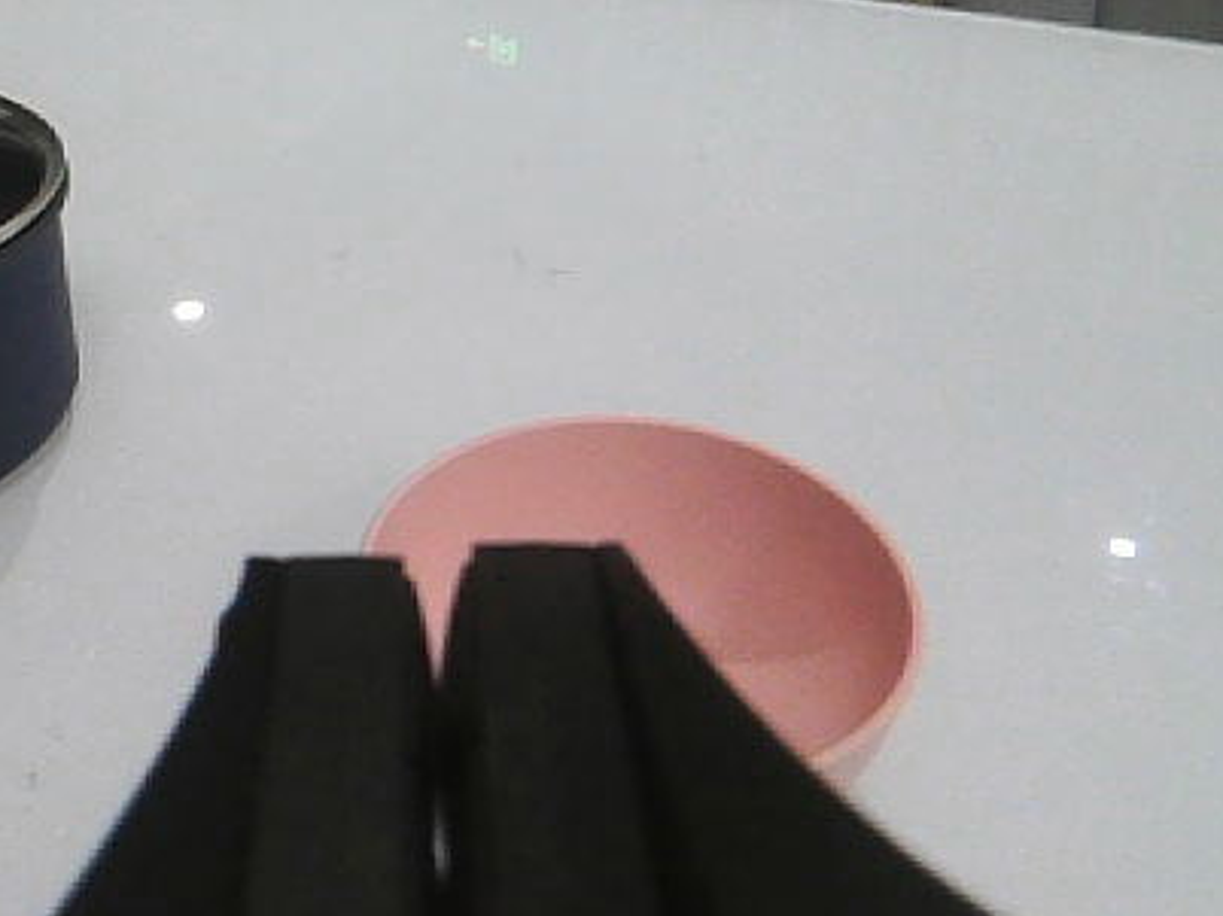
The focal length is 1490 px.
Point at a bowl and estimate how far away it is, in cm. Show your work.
Location: (771, 570)
Edge pixels: (402, 488), (918, 652)
Apparent span = sqrt((918 - 402)^2 + (652 - 488)^2) = 541 px
True span: about 13.3 cm
Distance from the camera = focal length * true span / apparent span = 1490 * 13.3 / 541 = 36.6 cm
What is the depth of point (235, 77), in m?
0.81
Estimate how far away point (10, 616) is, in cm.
44.2
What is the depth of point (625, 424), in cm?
42.3
